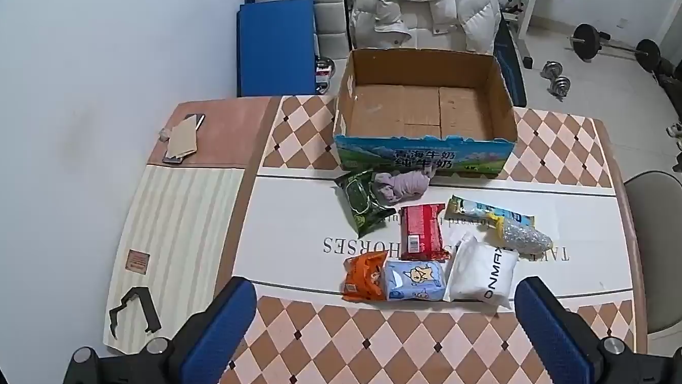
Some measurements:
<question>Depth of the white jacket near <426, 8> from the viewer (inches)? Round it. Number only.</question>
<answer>41</answer>
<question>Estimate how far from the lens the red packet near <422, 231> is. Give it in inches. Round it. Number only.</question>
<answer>21</answer>
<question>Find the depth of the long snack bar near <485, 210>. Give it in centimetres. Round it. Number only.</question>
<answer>55</answer>
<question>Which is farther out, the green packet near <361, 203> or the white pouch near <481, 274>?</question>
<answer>green packet</answer>
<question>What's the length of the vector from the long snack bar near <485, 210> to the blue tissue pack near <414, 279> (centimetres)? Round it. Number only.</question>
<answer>18</answer>
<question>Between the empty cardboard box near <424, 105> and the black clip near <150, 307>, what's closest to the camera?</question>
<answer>black clip</answer>
